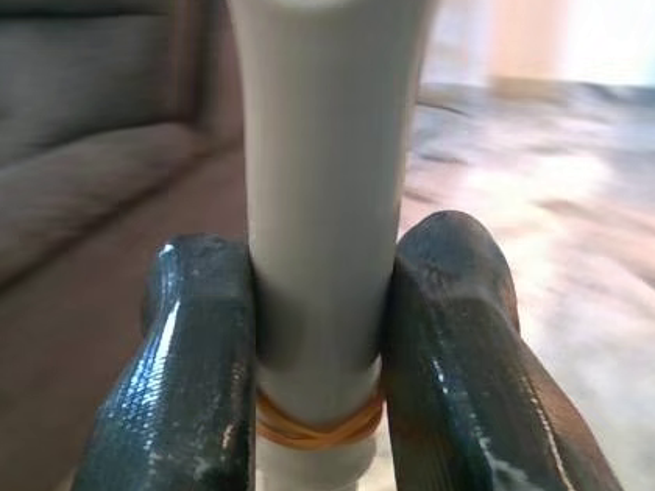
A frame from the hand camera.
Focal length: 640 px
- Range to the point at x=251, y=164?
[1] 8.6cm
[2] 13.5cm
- [1]
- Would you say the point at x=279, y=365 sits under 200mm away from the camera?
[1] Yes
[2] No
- [1]
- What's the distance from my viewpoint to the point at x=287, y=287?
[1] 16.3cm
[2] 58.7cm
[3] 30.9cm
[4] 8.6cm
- [4]
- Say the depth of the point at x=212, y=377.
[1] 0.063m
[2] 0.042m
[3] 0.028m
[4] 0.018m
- [1]
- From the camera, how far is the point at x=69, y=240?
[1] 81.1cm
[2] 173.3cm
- [1]
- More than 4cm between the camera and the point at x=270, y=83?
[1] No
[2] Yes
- [2]
